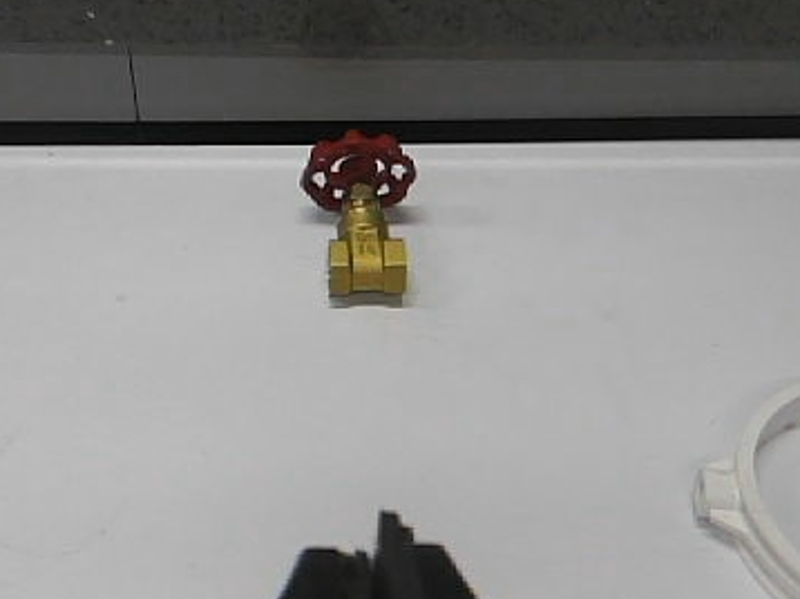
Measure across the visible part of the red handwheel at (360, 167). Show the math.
Physical size ≈ 5.1 cm
Opposite edges: (303, 173), (415, 163)
Apparent size = sqrt((415 - 303)^2 + (173 - 163)^2) = 112 px
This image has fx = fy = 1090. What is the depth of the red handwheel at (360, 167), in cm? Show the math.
Depth = focal length * physical size / apparent size = 1090 * 5.1 / 112 = 49.6 cm
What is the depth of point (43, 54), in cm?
52.2
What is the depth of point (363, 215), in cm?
48.6
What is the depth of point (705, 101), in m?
0.577
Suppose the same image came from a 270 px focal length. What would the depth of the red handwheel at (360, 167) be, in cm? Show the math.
Depth = focal length * physical size / apparent size = 270 * 5.1 / 112 = 12.3 cm
